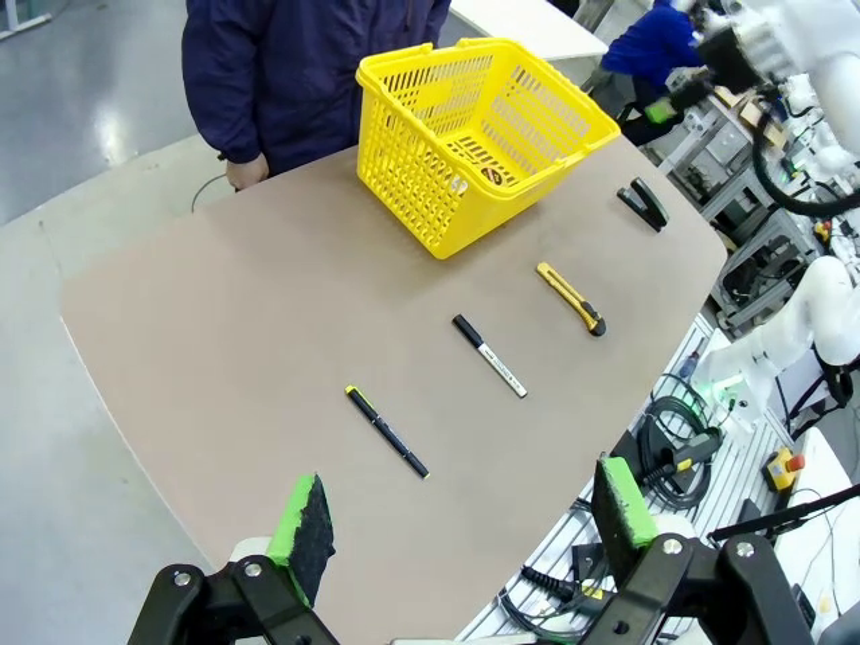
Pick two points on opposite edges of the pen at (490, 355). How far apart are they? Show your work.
Actual size ≈ 13.7 cm
Endpoints: (455, 316), (525, 395)
Size in pixels = √((525 - 455)² + (395 - 316)²) = 106 px
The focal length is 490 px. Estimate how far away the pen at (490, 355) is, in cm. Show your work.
Depth = focal length · actual size / size in pixels = 490 · 13.7 / 106 = 63.3 cm
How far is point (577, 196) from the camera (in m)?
0.869
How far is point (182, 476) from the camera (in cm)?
43.7
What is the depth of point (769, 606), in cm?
6.6
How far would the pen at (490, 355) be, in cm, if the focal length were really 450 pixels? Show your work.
Depth = focal length · actual size / size in pixels = 450 · 13.7 / 106 = 58.2 cm
